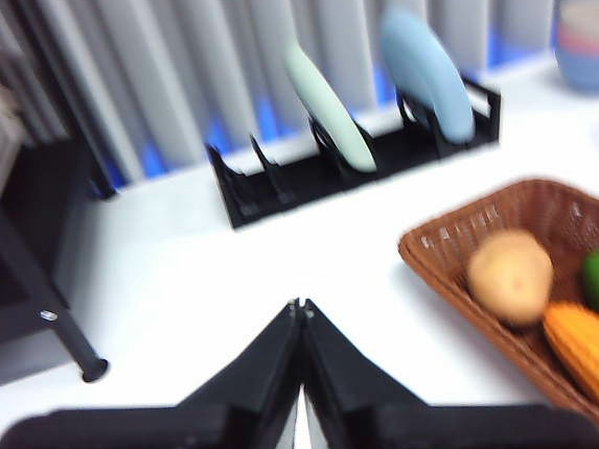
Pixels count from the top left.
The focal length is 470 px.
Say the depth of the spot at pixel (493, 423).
about 5.5 cm

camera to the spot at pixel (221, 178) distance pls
about 64.6 cm

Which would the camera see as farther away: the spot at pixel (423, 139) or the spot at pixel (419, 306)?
the spot at pixel (423, 139)

